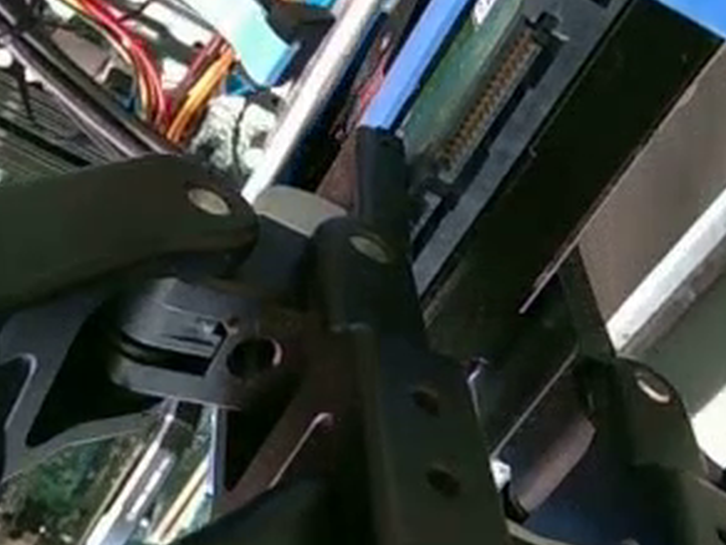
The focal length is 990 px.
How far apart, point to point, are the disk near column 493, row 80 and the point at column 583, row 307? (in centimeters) About 3.4 centimeters.
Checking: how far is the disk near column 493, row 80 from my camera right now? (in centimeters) About 13.4 centimeters.
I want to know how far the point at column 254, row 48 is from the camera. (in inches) About 6.0 inches.
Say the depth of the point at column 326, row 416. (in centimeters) About 9.3 centimeters.
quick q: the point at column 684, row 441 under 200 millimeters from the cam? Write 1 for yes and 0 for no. 1
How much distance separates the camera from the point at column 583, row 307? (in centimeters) About 13.8 centimeters.
